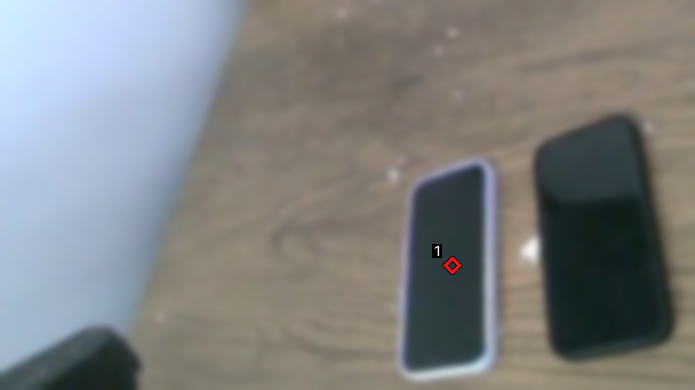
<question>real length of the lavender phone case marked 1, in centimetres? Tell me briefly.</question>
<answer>close to 15.2 centimeters</answer>
